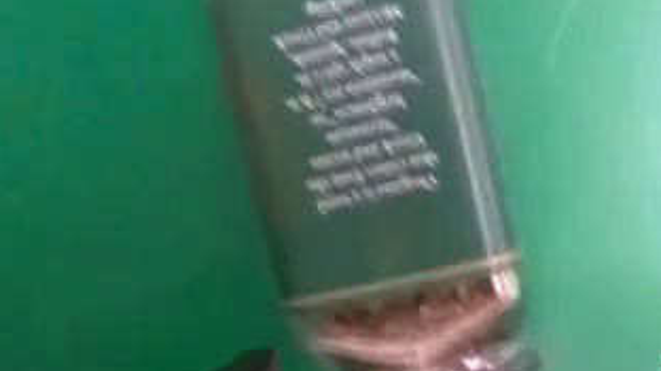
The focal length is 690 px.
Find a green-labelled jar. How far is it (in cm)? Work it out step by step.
Position in the image: (361, 162)
Opposite edges: (260, 193), (487, 142)
Span in the image = sqrt((487 - 260)^2 + (193 - 142)^2) = 233 px
Real span ≈ 3.9 cm
Depth = focal length * real span / span in the image = 690 * 3.9 / 233 = 11.5 cm
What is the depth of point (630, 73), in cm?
14.7
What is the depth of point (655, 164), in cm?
14.9
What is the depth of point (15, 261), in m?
0.17
